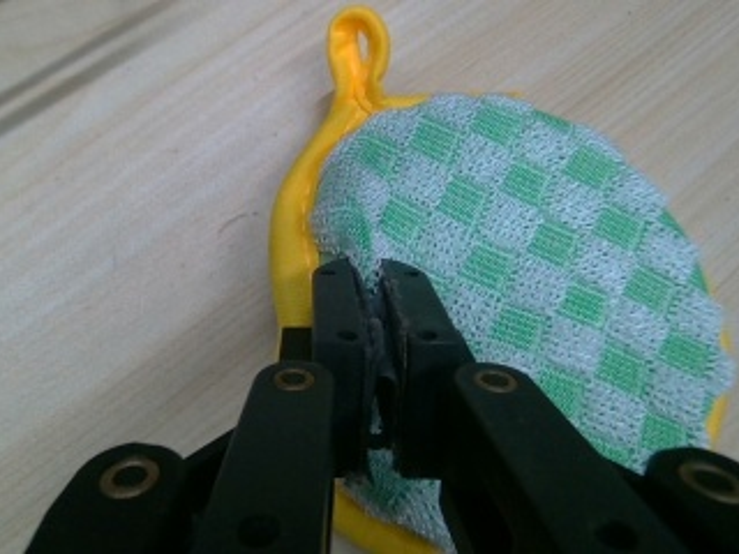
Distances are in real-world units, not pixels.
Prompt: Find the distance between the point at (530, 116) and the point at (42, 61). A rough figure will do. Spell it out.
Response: fourteen centimetres

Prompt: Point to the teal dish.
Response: no teal dish in this image

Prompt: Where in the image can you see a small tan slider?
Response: can't see any small tan slider

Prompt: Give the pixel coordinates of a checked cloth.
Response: (527, 252)

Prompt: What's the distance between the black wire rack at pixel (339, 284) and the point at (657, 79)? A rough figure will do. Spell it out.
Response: not visible

